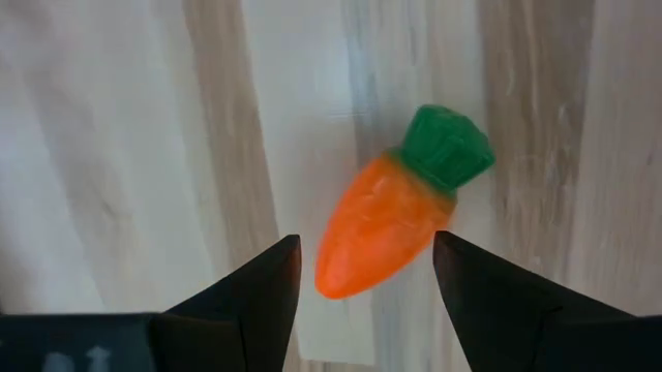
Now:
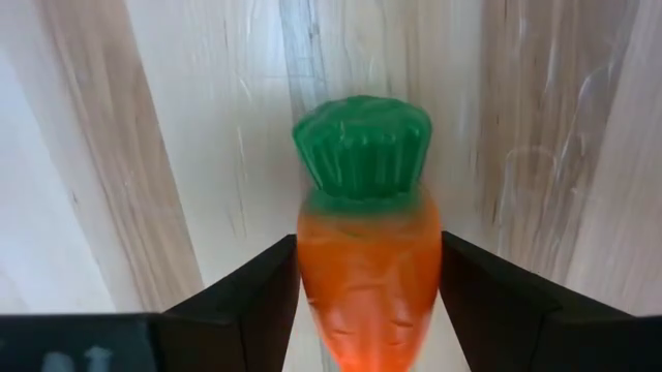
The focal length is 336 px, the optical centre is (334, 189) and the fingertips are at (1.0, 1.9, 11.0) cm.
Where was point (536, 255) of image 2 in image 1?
[541, 242]
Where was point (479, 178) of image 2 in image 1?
[491, 180]
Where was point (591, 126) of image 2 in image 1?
[570, 140]
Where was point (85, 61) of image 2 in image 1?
[220, 107]
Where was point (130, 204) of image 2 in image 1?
[236, 200]
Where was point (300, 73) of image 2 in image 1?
[361, 111]
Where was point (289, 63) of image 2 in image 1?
[354, 103]
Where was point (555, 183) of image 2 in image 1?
[549, 182]
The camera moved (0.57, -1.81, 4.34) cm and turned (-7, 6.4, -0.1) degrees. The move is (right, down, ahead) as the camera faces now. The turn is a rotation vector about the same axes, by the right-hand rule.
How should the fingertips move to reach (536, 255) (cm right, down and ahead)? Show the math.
Same point in image 1: (541, 242)
Lens distortion: small
With the camera's turn undone = (541, 242) rotated by (7, -6.4, 0.1) degrees = (490, 199)
Disparity in y = 199 - 255 = -56 px
Pixels from centre = 199 - 189 = 10 px
Depth = (focal length × move down - pixels from centre × move ahead) / disparity = (336 × (-1.81) - 10 × 4.34) / (-56) = (-608.16 - 43.4) / (-56) = -651.56 / (-56) = 11.6 cm
Right of the camera = (x - centre x) × depth / focal length = (536 - 334) × 11.6 / 336 = 7.0 cm
Down from the camera = (y - centre y) × depth / focal length = (255 - 189) × 11.6 / 336 = 2.3 cm
Offset = (right, down, depth) - fingertips = (7.0, 2.3, 11.6) - (1.0, 1.9, 11.0) = (6.0, 0.4, 0.6) cm
Between the fingers? no
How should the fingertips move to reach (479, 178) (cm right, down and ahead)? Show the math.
Same point in image 1: (491, 180)
Lens distortion: small
With the camera's turn undone = (491, 180) rotated by (7, -6.4, 0.1) degrees = (449, 140)
Disparity in y = 140 - 178 = -38 px
Pixels from centre = 140 - 189 = -49 px
Depth = (focal length × move down - pixels from centre × move ahead) / disparity = (336 × (-1.81) - (-49) × 4.34) / (-38) = (-608.16 - (-212.66)) / (-38) = -395.5 / (-38) = 10.4 cm
Right of the camera = (x - centre x) × depth / focal length = (479 - 334) × 10.4 / 336 = 4.5 cm
Down from the camera = (y - centre y) × depth / focal length = (178 - 189) × 10.4 / 336 = -0.3 cm
Offset = (right, down, depth) - fingertips = (4.5, -0.3, 10.4) - (1.0, 1.9, 11.0) = (3.5, -2.2, -0.6) cm
Between the fingers? no
